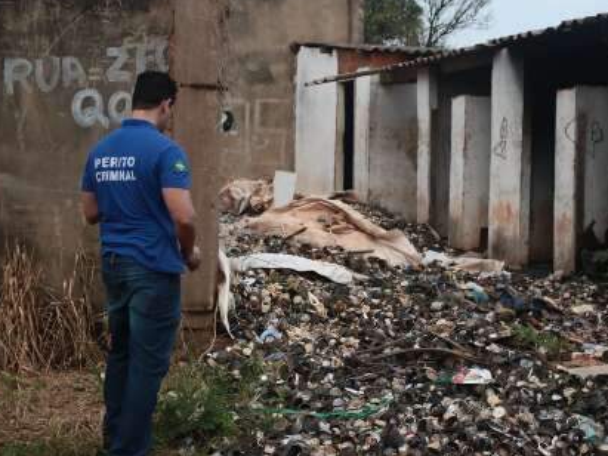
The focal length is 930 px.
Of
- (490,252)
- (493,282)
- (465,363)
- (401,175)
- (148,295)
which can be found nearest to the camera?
(148,295)

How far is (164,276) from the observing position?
4128mm

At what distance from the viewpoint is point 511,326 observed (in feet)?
22.1

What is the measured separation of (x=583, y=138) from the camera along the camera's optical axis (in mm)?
9715

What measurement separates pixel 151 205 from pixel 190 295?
2219 mm

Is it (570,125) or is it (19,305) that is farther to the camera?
(570,125)

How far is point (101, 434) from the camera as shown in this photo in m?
4.74

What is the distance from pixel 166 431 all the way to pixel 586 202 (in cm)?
644

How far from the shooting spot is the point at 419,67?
13738mm

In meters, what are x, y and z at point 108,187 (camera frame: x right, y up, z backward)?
(-0.86, 0.18, -4.16)

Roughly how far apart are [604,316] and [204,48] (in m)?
4.12

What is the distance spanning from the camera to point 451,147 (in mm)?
12604

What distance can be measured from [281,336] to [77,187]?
67.3 inches

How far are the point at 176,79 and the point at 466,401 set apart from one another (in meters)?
2.85

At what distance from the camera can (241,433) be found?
472 cm

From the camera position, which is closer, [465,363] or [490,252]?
[465,363]

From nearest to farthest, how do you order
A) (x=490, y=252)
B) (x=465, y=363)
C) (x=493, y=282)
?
(x=465, y=363)
(x=493, y=282)
(x=490, y=252)

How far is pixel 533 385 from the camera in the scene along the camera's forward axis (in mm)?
5161

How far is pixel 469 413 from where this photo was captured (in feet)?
15.2

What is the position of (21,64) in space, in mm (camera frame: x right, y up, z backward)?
(-1849, 1072, -6216)

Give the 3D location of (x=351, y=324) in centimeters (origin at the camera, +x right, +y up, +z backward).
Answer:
(36, -73, -698)

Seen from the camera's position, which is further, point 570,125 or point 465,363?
point 570,125

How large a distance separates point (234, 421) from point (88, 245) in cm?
198
